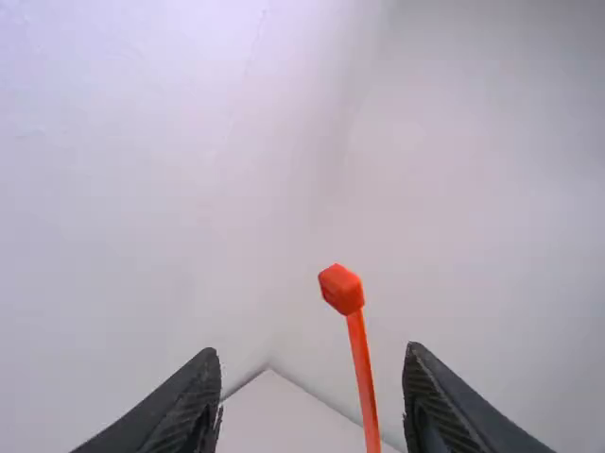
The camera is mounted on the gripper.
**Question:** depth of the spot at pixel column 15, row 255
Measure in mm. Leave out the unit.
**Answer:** 346

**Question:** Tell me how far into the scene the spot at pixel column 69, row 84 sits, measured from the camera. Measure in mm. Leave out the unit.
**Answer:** 328

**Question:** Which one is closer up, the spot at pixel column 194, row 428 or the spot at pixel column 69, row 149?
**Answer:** spot at pixel column 194, row 428

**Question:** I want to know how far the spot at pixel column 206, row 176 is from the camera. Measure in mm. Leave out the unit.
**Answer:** 538

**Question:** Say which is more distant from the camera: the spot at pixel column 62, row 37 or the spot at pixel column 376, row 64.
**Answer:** spot at pixel column 376, row 64

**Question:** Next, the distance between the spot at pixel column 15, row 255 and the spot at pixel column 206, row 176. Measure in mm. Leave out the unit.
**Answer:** 252

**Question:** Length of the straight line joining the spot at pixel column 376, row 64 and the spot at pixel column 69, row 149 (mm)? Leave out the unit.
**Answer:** 769

